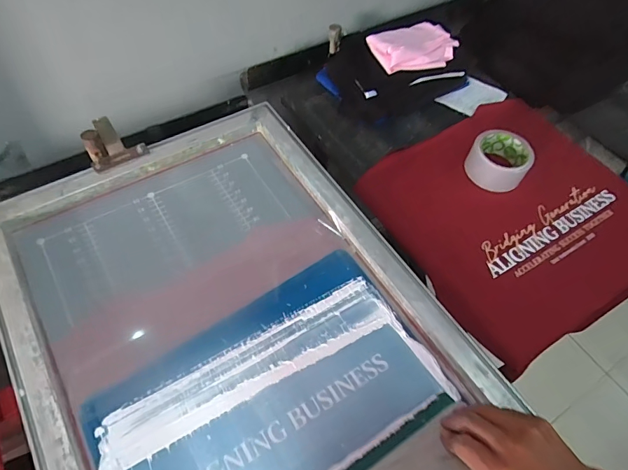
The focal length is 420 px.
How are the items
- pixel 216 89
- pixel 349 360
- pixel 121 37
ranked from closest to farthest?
pixel 349 360 → pixel 121 37 → pixel 216 89

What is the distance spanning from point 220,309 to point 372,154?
351 millimetres

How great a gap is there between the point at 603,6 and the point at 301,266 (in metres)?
0.768

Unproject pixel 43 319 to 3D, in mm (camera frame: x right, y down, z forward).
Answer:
(-338, 105, 531)

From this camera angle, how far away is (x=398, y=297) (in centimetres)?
55.3

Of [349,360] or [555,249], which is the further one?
[555,249]

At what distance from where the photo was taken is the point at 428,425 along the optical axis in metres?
0.458

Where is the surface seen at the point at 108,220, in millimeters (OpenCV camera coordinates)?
(-296, -21, 612)

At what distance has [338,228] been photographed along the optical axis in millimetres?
610

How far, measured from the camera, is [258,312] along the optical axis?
550mm

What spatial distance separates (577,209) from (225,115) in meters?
0.594

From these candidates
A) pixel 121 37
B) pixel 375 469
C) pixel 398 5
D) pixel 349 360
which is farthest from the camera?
pixel 398 5

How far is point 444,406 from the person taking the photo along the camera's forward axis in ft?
1.560

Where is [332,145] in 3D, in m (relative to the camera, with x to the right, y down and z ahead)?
(0.032, -0.149, 0.710)

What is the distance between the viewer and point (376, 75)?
2.349ft

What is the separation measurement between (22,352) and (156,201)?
259 mm

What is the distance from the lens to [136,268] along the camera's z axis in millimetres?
574

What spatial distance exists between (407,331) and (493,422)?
0.166m

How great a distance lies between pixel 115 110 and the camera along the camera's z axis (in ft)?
2.396

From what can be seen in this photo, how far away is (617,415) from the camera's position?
1.286 m

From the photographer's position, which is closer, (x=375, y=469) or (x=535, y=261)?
(x=375, y=469)

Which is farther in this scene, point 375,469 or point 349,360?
point 349,360

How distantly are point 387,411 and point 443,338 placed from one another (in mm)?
110
